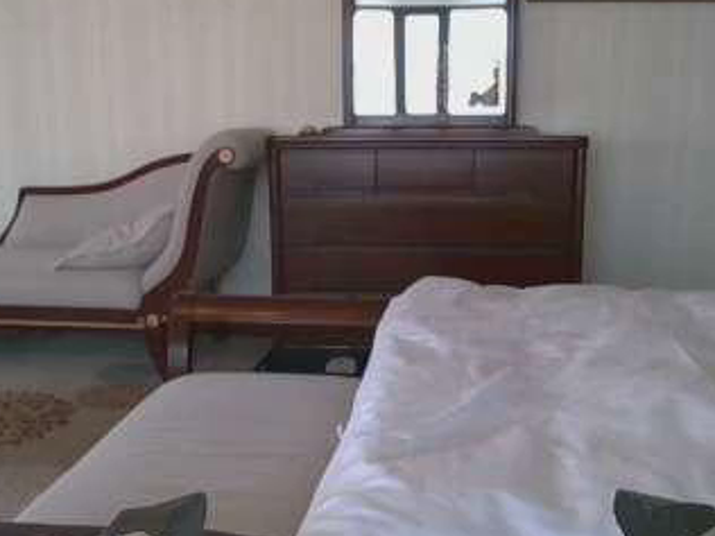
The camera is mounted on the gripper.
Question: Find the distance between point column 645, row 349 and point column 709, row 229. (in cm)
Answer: Close to 258.3 cm.

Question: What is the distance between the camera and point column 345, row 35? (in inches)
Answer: Maybe 142.7 in.

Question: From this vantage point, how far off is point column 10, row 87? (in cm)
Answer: Depth: 383.5 cm.

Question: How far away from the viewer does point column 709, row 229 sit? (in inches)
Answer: Roughly 144.1 in.

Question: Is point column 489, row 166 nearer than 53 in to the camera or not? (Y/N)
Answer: N.

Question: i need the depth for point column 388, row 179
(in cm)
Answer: Around 326.9 cm.

